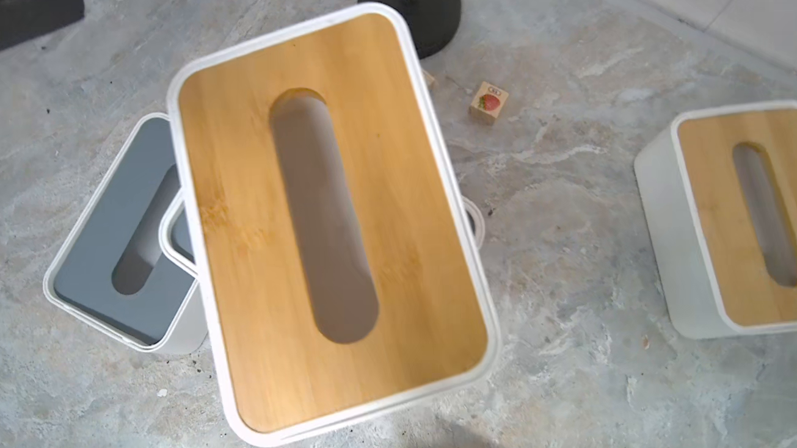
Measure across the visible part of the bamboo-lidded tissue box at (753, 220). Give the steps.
Physical span ≈ 18.5 cm
Edge pixels: (726, 106), (781, 332)
Apparent span = √((781 - 726)² + (332 - 106)²) = 233 px
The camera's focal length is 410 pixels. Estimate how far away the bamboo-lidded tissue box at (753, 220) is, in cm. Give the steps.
Distance = focal length × physical span / apparent span = 410 × 18.5 / 233 = 32.6 cm
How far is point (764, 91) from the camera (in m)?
0.438
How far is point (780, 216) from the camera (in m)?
0.347
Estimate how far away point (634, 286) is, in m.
0.389
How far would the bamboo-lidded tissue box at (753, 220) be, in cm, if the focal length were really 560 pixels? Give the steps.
Distance = focal length × physical span / apparent span = 560 × 18.5 / 233 = 44.5 cm
